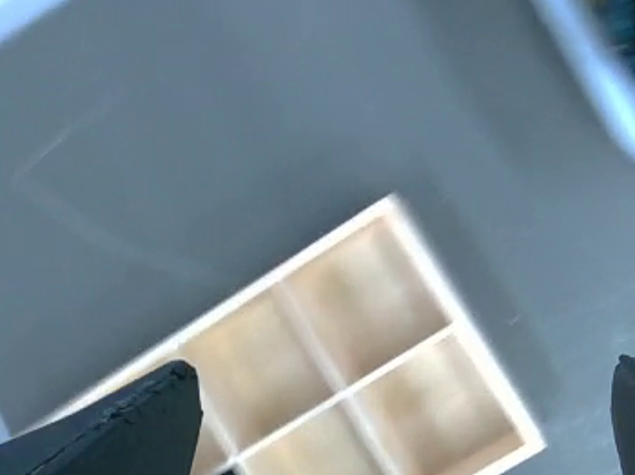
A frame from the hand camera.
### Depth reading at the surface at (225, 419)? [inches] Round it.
16 in.

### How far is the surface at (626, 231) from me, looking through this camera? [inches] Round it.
16 in.

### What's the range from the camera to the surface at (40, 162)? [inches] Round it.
20 in.

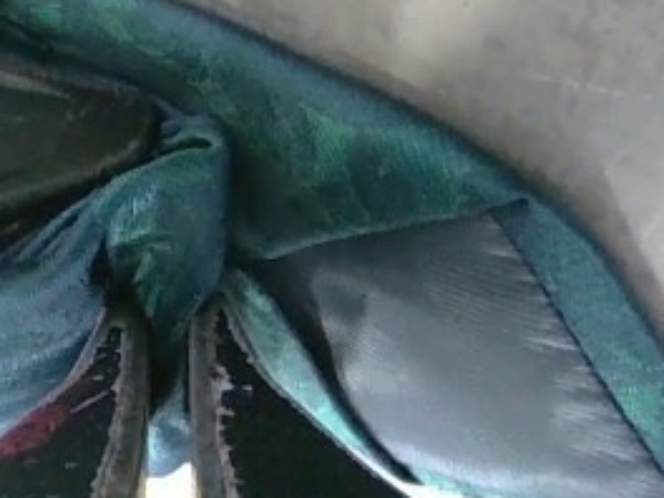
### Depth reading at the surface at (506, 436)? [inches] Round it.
6 in.

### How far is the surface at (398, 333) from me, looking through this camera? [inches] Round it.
6 in.

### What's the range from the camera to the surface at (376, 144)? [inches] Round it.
4 in.

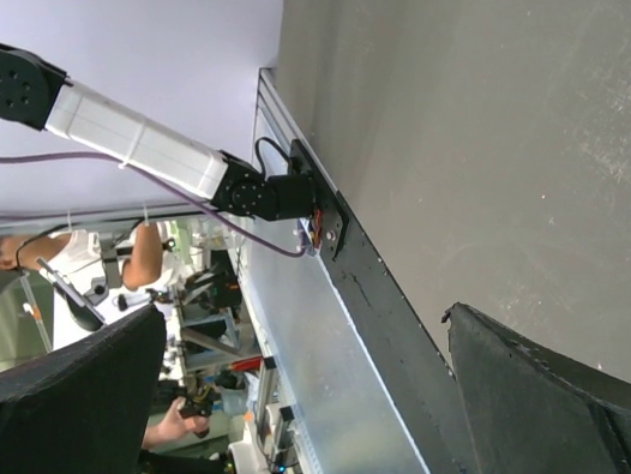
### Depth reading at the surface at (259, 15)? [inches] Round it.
31 in.

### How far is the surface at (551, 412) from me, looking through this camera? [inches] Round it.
3 in.

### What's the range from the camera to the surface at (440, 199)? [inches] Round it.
16 in.

